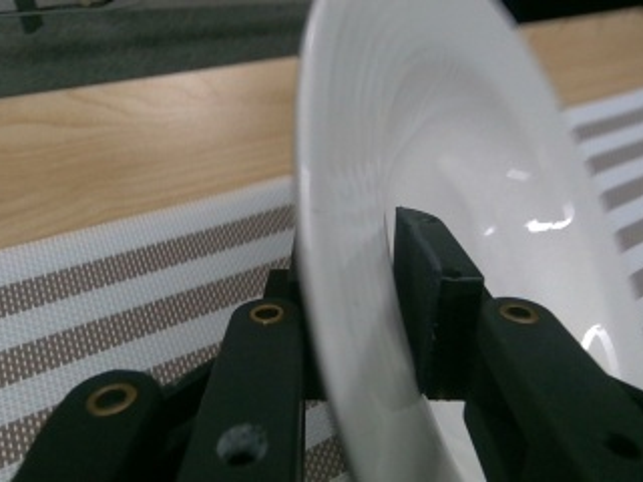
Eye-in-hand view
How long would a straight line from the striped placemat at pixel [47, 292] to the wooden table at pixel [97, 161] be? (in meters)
0.08 meters

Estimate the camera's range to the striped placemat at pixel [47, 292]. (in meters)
0.15 meters

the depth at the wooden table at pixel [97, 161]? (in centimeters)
20 centimeters

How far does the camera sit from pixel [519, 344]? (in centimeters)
7 centimeters

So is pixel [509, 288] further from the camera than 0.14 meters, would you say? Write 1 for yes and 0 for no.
1

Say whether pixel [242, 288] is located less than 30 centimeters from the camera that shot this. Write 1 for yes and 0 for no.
1

